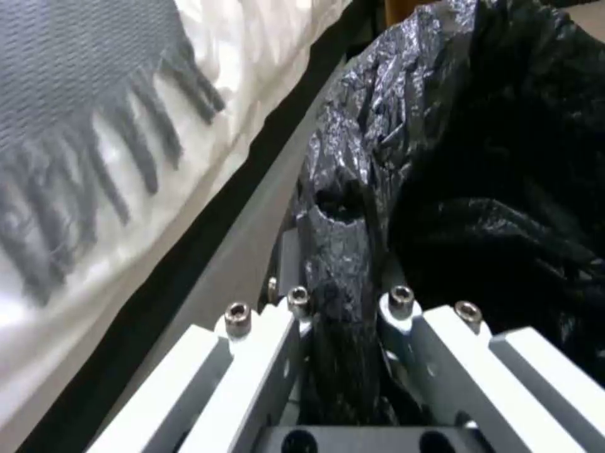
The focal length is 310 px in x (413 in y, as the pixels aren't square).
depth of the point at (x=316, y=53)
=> 0.847 metres
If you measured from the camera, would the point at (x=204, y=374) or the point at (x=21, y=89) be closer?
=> The point at (x=204, y=374)
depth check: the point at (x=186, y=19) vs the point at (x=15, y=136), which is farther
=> The point at (x=186, y=19)
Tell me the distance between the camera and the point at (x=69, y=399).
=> 0.327 metres
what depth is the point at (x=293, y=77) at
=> 0.667 metres
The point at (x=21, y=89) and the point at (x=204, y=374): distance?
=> 0.320 metres
